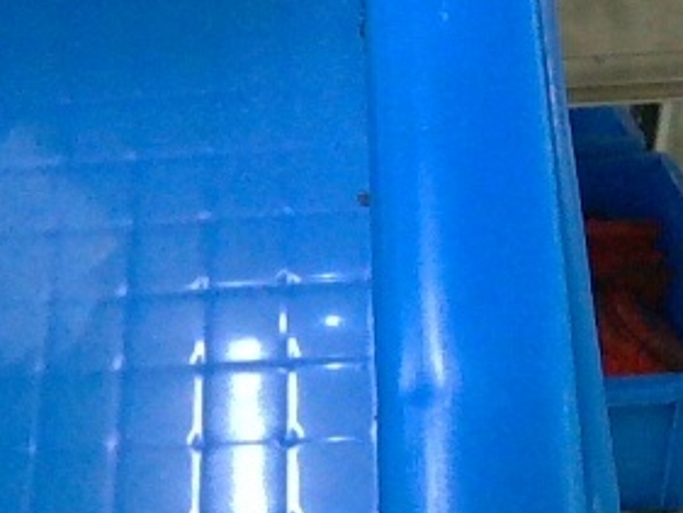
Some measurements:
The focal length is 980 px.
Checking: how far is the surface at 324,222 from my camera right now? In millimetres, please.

272 mm.

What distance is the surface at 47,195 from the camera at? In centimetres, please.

It's about 28.1 cm away.

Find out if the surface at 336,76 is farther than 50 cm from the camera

no

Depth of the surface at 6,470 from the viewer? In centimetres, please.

Somewhere near 24.5 cm.

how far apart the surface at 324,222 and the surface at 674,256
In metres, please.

roughly 0.876 m

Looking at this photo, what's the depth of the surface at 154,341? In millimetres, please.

Roughly 259 mm from the viewpoint.

